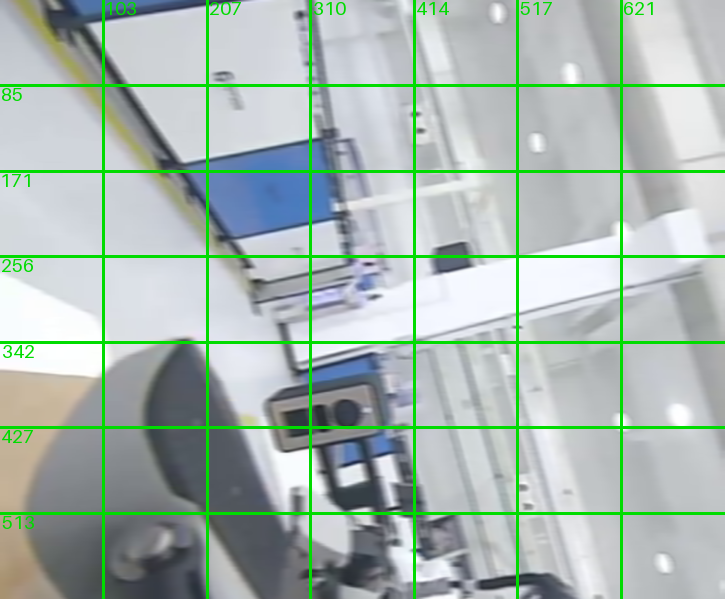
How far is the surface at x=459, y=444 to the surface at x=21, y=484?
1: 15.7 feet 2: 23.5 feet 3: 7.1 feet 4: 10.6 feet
2: 23.5 feet
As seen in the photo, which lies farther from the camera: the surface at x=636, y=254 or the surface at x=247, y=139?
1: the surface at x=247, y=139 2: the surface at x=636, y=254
2: the surface at x=636, y=254
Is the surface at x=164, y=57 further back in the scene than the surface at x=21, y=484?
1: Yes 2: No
1: Yes
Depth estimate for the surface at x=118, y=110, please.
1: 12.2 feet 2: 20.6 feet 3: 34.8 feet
1: 12.2 feet
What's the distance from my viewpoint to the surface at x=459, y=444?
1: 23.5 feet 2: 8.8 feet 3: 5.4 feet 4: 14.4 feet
1: 23.5 feet
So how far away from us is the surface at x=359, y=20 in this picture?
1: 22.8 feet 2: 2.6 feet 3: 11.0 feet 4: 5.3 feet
1: 22.8 feet
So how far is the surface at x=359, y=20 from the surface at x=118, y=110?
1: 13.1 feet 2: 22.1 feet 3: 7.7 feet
1: 13.1 feet
